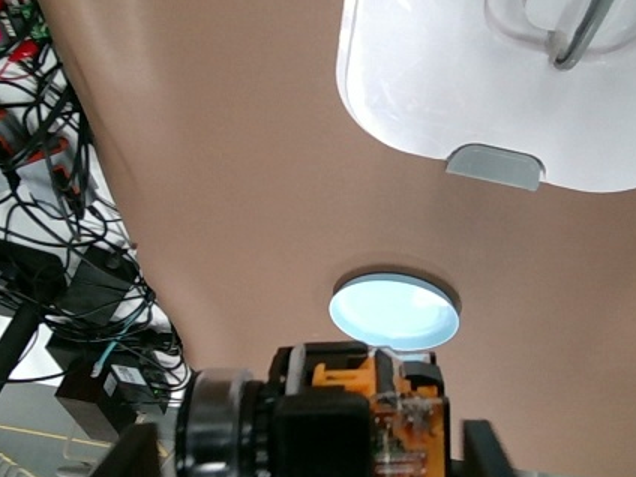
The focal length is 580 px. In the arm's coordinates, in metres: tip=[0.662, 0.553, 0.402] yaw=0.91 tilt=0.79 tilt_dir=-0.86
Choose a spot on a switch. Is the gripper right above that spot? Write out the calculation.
Switch: pixel (384, 443)
Going straight down, the gripper lands at: (310, 438)
Error right in the image ≈ 0.021 m
Error up in the image ≈ 0.004 m
Image right, in the arm's axes = (cos(yaw), sin(yaw)) = (cos(0.91), sin(0.91)) = (0.614, 0.790)
Image up, in the arm's axes = (-sin(yaw), cos(yaw)) = (-0.790, 0.614)
Move = error right × image right + error up × image up = 0.021 × (0.614, 0.790) + 0.004 × (-0.790, 0.614) = (0.010, 0.019) m
New position = tip + move = (0.662, 0.553) + (0.010, 0.019) = (0.672, 0.572) m
Length of the move = √(0.010² + 0.019²) = 0.021 m
Lined up (within 0.02 m)? 0.021 ≥ 0.02, so no
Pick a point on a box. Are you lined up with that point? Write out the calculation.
Box: pixel (585, 47)
Going straight down, the gripper lands at: (310, 438)
Error right in the image ≈ 0.093 m
Error up in the image ≈ 0.001 m
Image right, in the arm's axes = (cos(yaw), sin(yaw)) = (cos(0.91), sin(0.91)) = (0.614, 0.790)
Image up, in the arm's axes = (-sin(yaw), cos(yaw)) = (-0.790, 0.614)
Move = error right × image right + error up × image up = 0.093 × (0.614, 0.790) + 0.001 × (-0.790, 0.614) = (0.056, 0.074) m
New position = tip + move = (0.662, 0.553) + (0.056, 0.074) = (0.718, 0.627) m
Length of the move = √(0.056² + 0.074²) = 0.093 m
Lined up (within 0.02 m)? 0.093 ≥ 0.02, so no
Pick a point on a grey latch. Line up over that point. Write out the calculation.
Grey latch: pixel (494, 165)
Going straight down, the gripper lands at: (310, 438)
Error right in the image ≈ 0.069 m
Error up in the image ≈ -0.115 m (measured in the arm's xy plane; from this camera angle, the point appears above the landing spot)
Image right, in the arm's axes = (cos(yaw), sin(yaw)) = (cos(0.91), sin(0.91)) = (0.614, 0.790)
Image up, in the arm's axes = (-sin(yaw), cos(yaw)) = (-0.790, 0.614)
Move = error right × image right + error up × image up = 0.069 × (0.614, 0.790) + (-0.115) × (-0.790, 0.614) = (0.133, -0.016) m
New position = tip + move = (0.662, 0.553) + (0.133, -0.016) = (0.795, 0.537) m
Length of the move = √(0.133² + (-0.016)²) = 0.134 m
Lined up already (within 0.02 m)? 0.134 ≥ 0.02, so no
